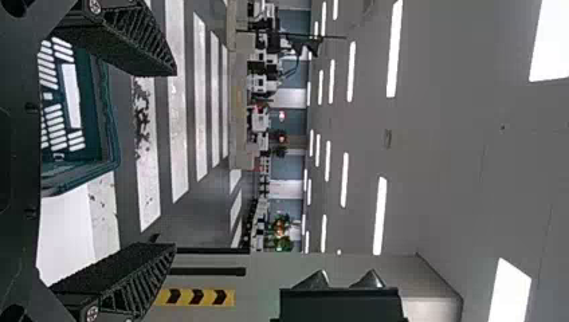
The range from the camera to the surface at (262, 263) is 292.4 cm.
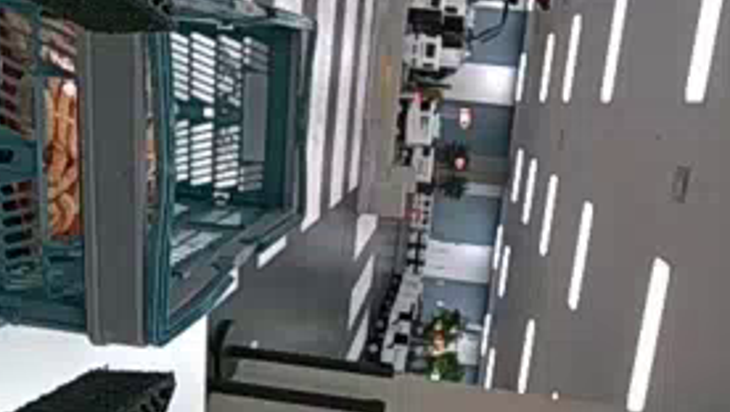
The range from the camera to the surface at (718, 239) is 334.9 cm.
